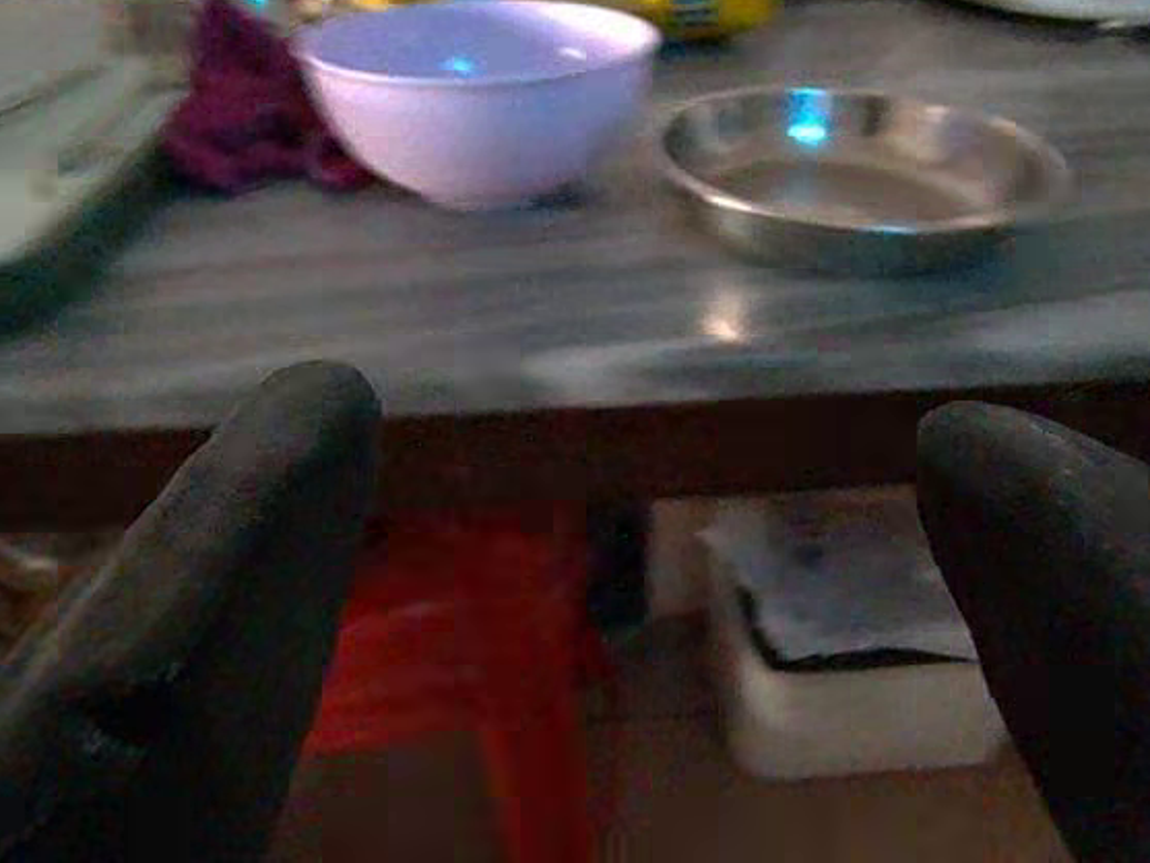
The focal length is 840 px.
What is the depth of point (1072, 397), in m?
0.287
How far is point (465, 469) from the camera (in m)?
0.278
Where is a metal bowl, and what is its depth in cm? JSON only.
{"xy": [818, 180], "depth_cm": 36.7}
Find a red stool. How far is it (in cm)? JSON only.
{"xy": [465, 634], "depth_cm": 53.8}
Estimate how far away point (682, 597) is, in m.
0.961
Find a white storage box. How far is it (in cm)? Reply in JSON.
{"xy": [818, 723], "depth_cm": 81.2}
